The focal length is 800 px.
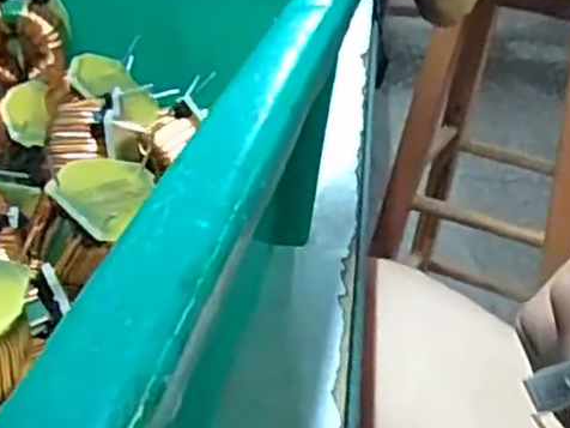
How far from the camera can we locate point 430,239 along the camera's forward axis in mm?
1219

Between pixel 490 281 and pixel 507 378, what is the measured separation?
2.969ft

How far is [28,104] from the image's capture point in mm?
224

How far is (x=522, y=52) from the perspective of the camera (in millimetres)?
2628

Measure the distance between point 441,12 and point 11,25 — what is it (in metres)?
0.47

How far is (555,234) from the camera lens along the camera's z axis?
0.92 meters

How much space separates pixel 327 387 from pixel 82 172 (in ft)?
0.24

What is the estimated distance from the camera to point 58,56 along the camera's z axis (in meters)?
0.24

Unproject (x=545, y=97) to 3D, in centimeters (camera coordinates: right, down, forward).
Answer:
(83.8, -37.2, 252.4)

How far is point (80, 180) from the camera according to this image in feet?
0.57

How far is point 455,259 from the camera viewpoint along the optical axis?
1.24 meters

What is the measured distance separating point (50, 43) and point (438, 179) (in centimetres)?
87.2

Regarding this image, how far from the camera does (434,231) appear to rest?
1215 millimetres

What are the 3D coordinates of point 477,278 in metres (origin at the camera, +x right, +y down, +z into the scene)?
(0.304, 0.103, 1.237)

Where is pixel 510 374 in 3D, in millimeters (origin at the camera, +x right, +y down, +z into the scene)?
(106, 75, 364)

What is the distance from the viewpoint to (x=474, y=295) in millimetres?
1269
